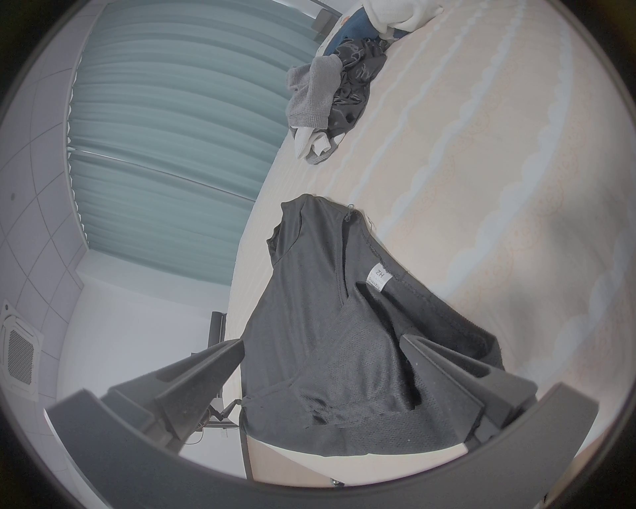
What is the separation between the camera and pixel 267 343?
33.7 centimetres

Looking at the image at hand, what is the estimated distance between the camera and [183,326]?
1.93 metres

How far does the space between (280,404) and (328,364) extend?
0.18 m

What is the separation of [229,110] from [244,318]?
161.2 centimetres

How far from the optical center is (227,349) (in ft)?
0.24

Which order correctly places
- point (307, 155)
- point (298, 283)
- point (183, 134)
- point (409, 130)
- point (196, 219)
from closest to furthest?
point (409, 130) < point (298, 283) < point (307, 155) < point (183, 134) < point (196, 219)

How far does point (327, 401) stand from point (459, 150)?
0.840ft

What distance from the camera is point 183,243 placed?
189.7 centimetres

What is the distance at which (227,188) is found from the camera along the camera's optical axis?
1570 mm

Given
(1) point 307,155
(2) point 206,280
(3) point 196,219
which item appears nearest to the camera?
(1) point 307,155

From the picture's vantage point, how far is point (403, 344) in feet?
0.28

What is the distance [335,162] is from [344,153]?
0.03 meters

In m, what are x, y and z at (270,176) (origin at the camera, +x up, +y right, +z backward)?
(0.486, -0.293, -0.995)

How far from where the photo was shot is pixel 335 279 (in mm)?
200

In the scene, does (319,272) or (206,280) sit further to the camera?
(206,280)

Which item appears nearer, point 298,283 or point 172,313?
point 298,283

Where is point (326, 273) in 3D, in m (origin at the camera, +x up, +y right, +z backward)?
(-0.024, 0.011, -0.217)

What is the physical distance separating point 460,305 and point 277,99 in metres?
1.73

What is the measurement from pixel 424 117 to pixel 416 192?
0.09 metres

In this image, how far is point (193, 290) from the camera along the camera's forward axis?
2.23m

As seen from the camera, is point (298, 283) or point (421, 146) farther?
point (298, 283)

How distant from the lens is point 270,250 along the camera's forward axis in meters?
0.42

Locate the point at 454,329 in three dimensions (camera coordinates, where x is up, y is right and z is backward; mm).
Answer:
(-46, 84, -83)
